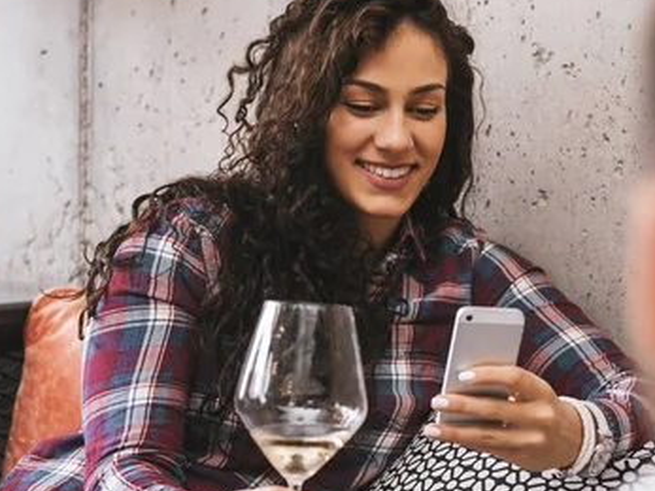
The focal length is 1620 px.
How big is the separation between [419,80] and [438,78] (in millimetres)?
38

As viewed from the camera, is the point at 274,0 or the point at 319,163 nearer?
the point at 319,163

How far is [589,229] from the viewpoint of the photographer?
235 cm

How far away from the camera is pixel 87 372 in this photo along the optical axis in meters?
1.95

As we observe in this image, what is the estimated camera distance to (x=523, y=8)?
2393 mm

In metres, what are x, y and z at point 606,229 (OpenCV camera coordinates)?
(0.40, -0.02, 2.33)

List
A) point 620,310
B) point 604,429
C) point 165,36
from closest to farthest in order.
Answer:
point 604,429
point 620,310
point 165,36

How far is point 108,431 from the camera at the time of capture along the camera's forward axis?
1898mm

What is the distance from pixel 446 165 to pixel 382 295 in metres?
0.24

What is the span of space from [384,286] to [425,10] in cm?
37

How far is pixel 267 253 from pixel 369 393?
0.74 ft

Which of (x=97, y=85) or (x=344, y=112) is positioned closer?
(x=344, y=112)

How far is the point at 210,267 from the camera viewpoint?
202 cm

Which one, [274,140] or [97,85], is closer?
[274,140]

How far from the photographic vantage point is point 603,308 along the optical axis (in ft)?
7.70

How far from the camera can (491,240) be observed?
7.47 ft

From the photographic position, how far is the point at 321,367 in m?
1.34

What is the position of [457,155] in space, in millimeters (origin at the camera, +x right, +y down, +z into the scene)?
(181, -125, 2251)

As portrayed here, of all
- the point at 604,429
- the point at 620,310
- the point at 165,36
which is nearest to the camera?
the point at 604,429

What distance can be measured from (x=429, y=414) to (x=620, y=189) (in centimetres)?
45

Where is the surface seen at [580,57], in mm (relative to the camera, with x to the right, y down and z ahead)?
(366, -272, 2336)

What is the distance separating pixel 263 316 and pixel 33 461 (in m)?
0.89

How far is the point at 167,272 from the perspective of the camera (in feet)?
6.51
